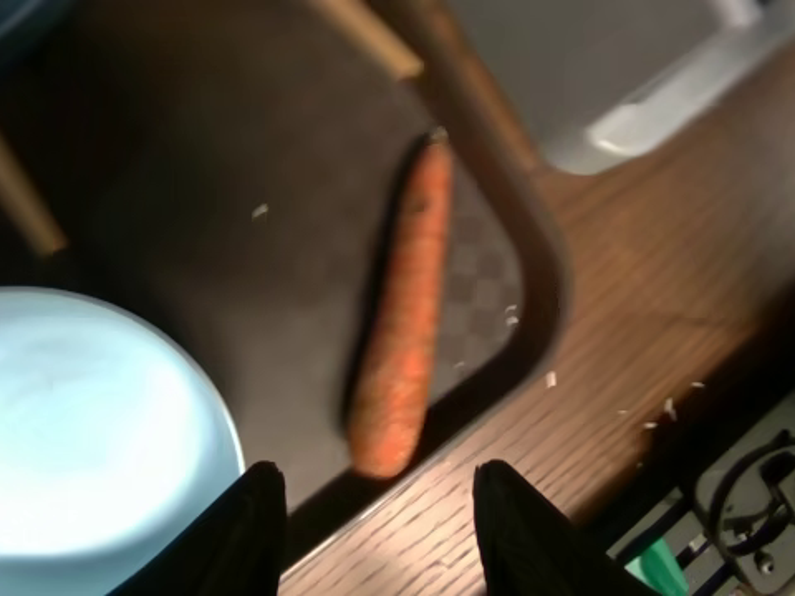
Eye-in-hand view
Question: Measure how far the carrot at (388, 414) is from the gripper's fingertips. [centimeters] A rough figure will do.
Answer: 10

